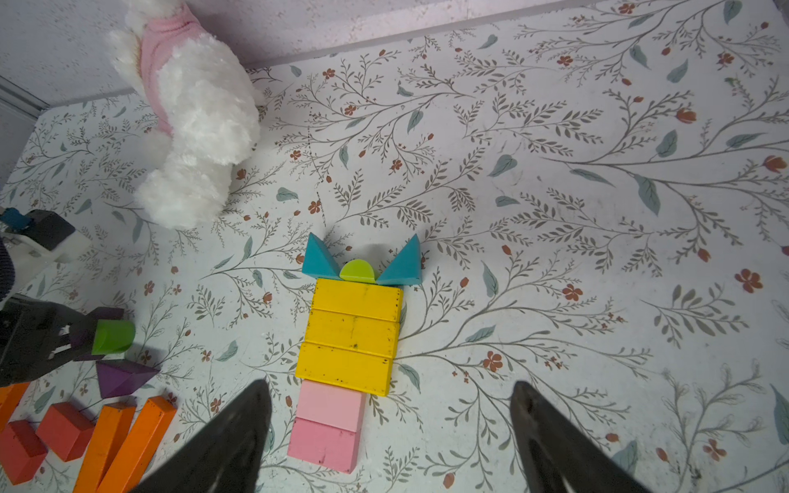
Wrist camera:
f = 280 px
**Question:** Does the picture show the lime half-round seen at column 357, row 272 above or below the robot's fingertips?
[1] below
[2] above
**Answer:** [2] above

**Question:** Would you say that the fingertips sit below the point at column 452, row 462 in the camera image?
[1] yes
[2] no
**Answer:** [2] no

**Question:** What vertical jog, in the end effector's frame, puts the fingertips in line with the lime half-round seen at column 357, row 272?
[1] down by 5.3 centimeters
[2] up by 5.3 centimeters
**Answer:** [1] down by 5.3 centimeters

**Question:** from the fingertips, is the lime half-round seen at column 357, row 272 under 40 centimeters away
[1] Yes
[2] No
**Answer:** [1] Yes

